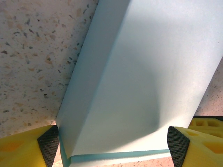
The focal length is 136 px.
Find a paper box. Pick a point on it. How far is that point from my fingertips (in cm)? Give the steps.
Where the fingertips would meet: pixel (113, 133), depth: about 9.3 cm
Paper box: pixel (139, 80), depth: about 7.6 cm
Forward = object depth - fingertip depth = 7.6 - 9.3 = -1.7 cm
Right of the fingertips: about 1.5 cm
Down from the fingertips: about -3.6 cm
Straight-line distance = sqrt(forward^2 + right^2 + down^2) = sqrt((-1.7)^2 + 1.5^2 + (-3.6)^2) = 4.3 cm
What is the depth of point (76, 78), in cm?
8.8
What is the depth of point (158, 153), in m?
0.11
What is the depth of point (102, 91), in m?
0.07
